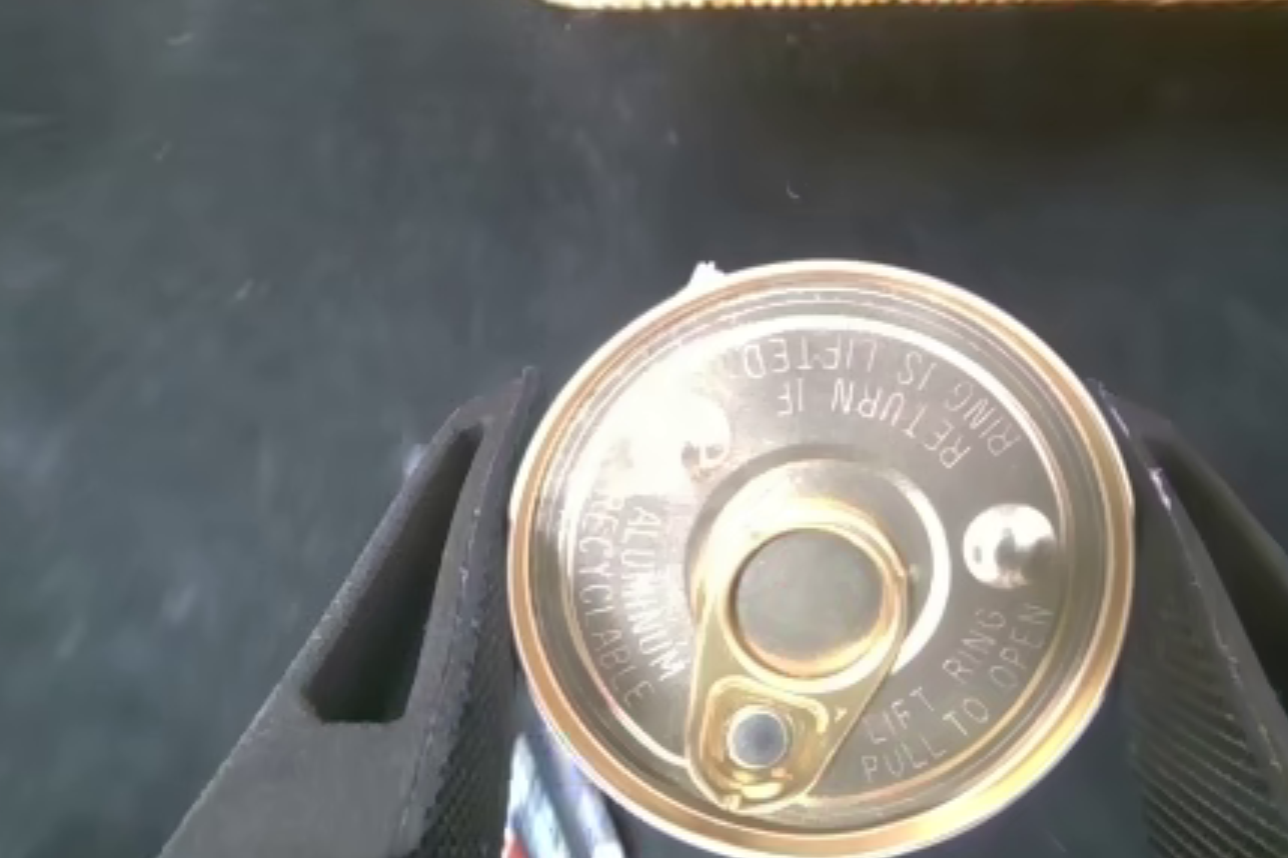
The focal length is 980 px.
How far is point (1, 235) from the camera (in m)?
0.160
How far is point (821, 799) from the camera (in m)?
0.117
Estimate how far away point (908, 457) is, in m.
0.113
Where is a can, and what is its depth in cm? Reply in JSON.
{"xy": [821, 559], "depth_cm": 11.1}
